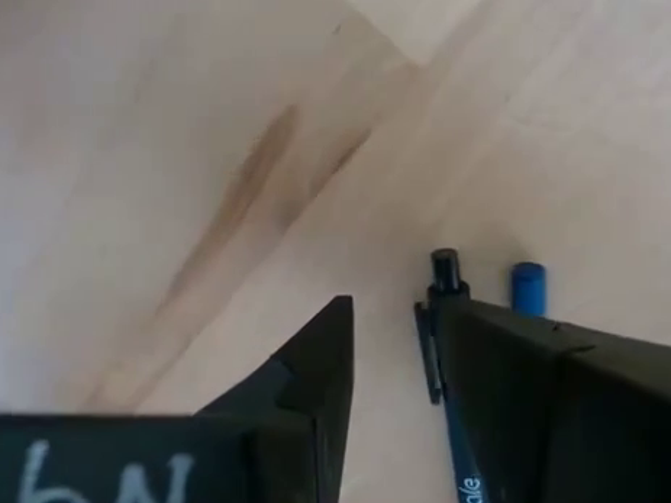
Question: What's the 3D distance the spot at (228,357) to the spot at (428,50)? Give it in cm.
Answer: 8.9

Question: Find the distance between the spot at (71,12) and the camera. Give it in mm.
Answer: 98

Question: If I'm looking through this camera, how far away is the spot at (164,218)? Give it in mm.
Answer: 112

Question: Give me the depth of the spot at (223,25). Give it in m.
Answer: 0.096

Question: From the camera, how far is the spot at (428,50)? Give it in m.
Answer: 0.094

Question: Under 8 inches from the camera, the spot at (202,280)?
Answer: yep

